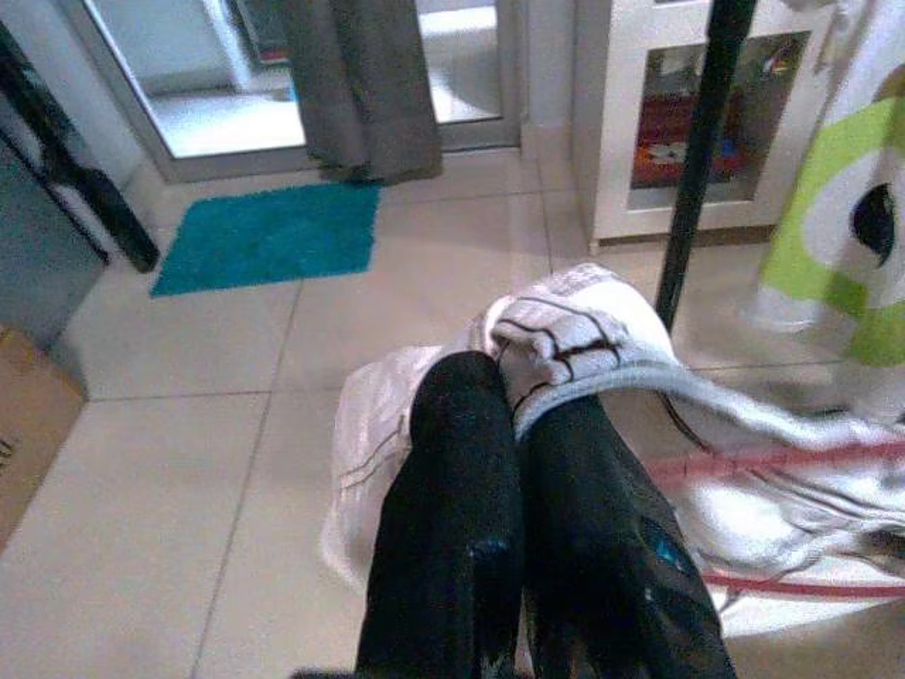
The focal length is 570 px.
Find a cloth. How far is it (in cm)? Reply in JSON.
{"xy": [357, 50], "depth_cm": 102.1}
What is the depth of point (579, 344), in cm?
8.2
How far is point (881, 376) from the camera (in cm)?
60.5
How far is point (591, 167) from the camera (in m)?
1.029
